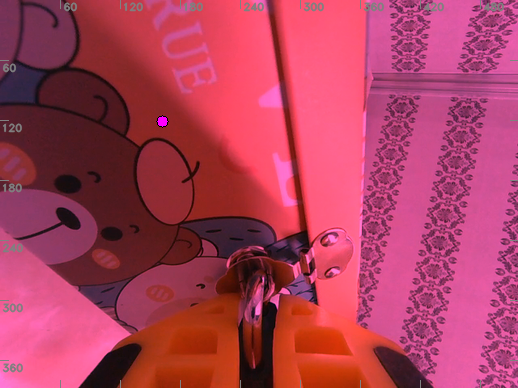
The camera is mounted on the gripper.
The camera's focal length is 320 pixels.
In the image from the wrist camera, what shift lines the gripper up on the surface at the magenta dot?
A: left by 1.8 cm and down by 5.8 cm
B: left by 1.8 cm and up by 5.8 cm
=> B
